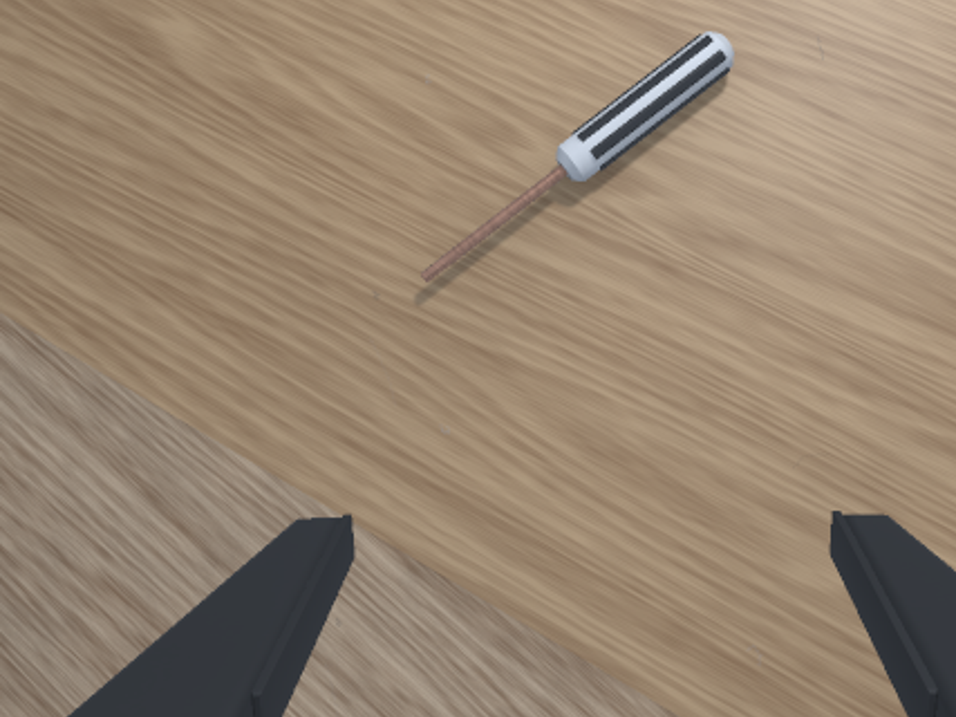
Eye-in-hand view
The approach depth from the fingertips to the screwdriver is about 231 millimeters.
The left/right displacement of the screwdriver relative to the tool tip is 11 millimeters right.
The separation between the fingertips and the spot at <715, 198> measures 237 millimeters.
